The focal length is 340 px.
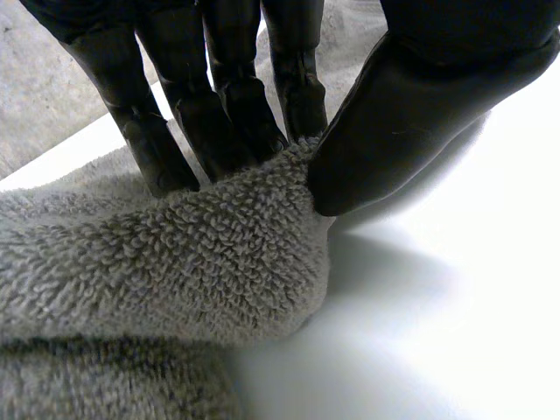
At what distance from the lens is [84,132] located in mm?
577

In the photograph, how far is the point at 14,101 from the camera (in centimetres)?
52.3

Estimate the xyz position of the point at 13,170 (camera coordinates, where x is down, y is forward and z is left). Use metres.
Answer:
(-0.066, 0.527, 0.414)

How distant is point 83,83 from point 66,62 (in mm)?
39

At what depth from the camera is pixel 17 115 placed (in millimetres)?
526

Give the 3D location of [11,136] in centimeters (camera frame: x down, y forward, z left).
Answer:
(-11.8, 52.3, 41.3)

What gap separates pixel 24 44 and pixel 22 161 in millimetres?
180

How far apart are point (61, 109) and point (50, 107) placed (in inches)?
0.67

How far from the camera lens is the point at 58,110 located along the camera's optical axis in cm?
56.8

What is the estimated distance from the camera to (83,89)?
0.60 meters

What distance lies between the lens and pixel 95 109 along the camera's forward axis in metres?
0.61

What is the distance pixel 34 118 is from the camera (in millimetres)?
543

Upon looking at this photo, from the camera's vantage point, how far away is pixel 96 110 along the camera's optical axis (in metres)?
0.62

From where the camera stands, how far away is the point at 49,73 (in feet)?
1.82

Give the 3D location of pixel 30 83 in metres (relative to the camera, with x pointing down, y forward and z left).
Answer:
(-0.204, 0.536, 0.395)

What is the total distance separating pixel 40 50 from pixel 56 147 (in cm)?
15.4
